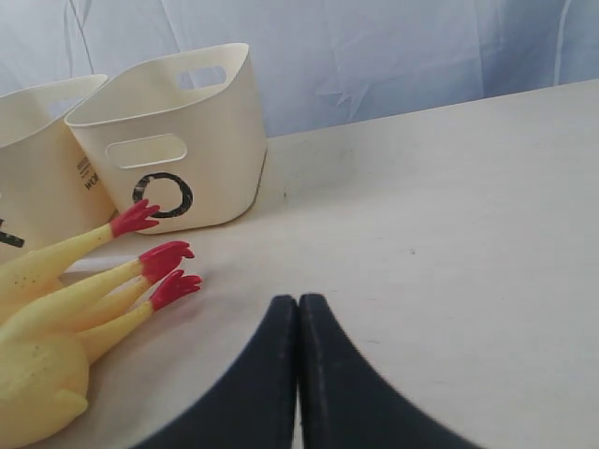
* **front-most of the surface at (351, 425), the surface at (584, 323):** surface at (351, 425)
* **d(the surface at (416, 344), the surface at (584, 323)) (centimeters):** 11.1
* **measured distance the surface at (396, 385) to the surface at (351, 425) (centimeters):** 25.9
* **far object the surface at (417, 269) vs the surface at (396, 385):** surface at (417, 269)
